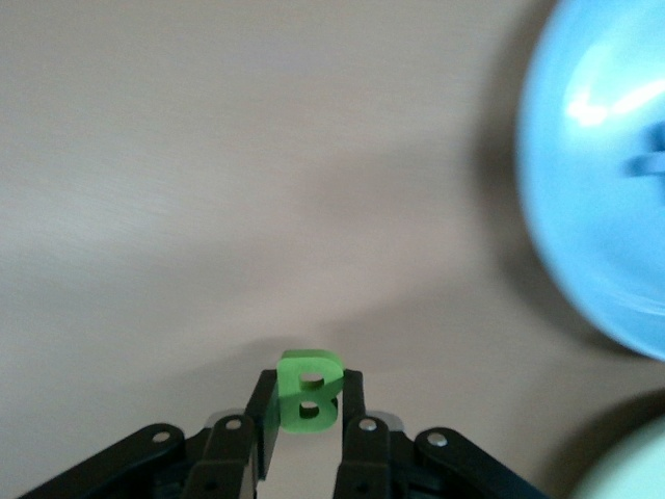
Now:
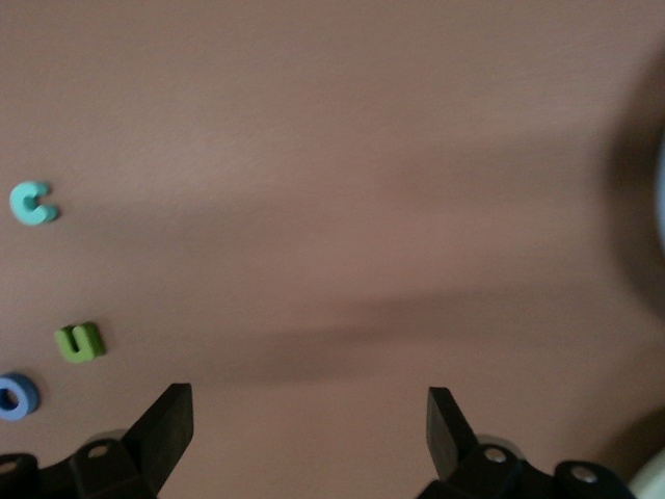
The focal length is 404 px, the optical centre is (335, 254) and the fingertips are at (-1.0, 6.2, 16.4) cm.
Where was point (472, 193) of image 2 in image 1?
[376, 212]
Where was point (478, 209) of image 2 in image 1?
[386, 229]
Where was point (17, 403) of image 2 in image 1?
out of view
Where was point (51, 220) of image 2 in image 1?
out of view
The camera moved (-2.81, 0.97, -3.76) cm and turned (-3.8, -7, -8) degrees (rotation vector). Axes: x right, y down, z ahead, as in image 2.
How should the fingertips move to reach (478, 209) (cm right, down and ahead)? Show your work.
Same point in image 1: (386, 229)
Lens distortion: small
Without the rotation = (386, 229) rotated by (3.8, 7, 8) degrees = (443, 212)
Shift in x = 443 - 478 = -35 px
Pixels from centre = 443 - 335 = 108 px
Depth = (focal length * move right - pixels from centre * move ahead) / shift = (404 * (-2.81) - 108 * (-3.76)) / (-35) = (-1135.24 - (-406.08)) / (-35) = -729.16 / (-35) = 20.8 cm
Right of the camera = (x - centre x) * depth / focal length = (478 - 335) * 20.8 / 404 = 7.4 cm
Down from the camera = (y - centre y) * depth / focal length = (209 - 254) * 20.8 / 404 = -2.3 cm
Offset = (right, down, depth) - fingertips = (7.4, -2.3, 20.8) - (-1.0, 6.2, 16.4) = (8.4, -8.5, 4.4) cm
Between the fingers? no
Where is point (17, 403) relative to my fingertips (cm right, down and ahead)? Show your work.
Same point in image 1: out of view, so can't triangulate
Estimated depth: about 28.4 cm
Right of the camera: about -22.6 cm
Down from the camera: about 10.6 cm
Offset = (right, down, depth) - fingertips = (-22.6, 10.6, 28.4) - (-1.0, 6.2, 16.4) = (-21.6, 4.4, 12.0) cm
Between the fingers? no
